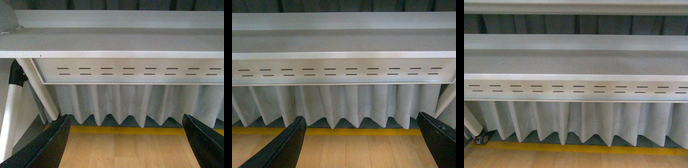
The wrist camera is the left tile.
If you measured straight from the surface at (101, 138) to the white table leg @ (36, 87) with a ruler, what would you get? Around 413 mm
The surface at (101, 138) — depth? Around 744 mm
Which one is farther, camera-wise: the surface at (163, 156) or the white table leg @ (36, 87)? The surface at (163, 156)
